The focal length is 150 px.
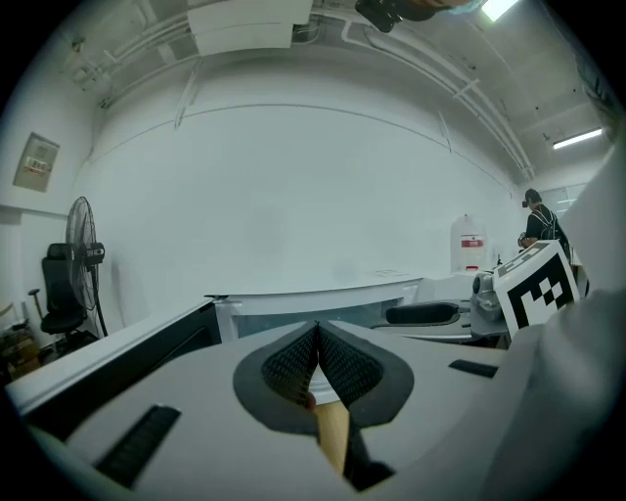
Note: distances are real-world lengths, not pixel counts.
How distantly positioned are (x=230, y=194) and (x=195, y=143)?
1.743 ft

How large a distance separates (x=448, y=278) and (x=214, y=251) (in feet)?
3.283

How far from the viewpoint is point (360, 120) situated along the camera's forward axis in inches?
35.87

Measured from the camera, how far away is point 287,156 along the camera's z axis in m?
0.832

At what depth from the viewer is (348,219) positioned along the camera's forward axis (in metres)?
0.887

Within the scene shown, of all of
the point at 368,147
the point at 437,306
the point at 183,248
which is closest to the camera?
the point at 437,306

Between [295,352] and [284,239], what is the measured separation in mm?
786

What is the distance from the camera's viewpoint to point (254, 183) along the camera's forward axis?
805 mm

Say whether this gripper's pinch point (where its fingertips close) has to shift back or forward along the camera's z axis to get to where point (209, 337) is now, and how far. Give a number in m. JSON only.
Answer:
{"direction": "forward", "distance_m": 0.023}

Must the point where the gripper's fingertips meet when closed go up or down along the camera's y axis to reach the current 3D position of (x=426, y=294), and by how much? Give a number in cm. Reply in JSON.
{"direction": "down", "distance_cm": 2.5}

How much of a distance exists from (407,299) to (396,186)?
3.279 feet

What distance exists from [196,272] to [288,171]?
0.834m

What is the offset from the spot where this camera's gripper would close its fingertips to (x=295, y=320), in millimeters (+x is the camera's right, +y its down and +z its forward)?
(-66, 172, 331)

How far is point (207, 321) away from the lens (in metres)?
0.134

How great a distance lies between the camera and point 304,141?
0.848 meters

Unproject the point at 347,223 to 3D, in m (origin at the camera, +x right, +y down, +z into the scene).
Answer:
(0.207, -0.161, 0.885)

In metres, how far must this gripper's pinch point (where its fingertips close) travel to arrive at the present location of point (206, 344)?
0.139

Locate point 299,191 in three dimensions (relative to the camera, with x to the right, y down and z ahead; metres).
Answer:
(-0.085, -0.350, 0.845)

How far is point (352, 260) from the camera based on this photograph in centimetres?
89.0

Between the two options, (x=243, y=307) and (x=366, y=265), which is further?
(x=366, y=265)

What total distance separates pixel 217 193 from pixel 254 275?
1.801 ft

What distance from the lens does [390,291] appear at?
21.9 centimetres

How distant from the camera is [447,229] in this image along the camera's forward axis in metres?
1.020

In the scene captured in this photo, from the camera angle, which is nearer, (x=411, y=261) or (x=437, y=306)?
(x=437, y=306)

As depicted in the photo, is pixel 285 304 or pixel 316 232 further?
pixel 316 232

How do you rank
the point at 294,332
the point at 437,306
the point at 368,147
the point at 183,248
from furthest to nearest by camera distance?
the point at 368,147 → the point at 183,248 → the point at 437,306 → the point at 294,332

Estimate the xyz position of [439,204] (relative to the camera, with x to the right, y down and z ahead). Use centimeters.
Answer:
(107.2, -39.2, 100.8)
